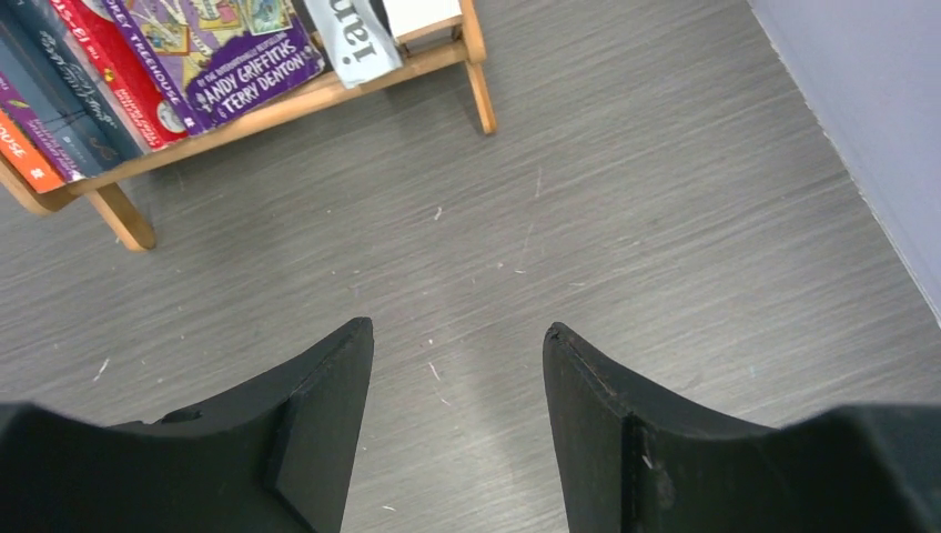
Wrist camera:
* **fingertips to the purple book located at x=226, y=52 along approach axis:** 275 millimetres
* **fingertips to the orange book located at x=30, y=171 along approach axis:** 190 millimetres
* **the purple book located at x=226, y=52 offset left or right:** left by 175 millimetres
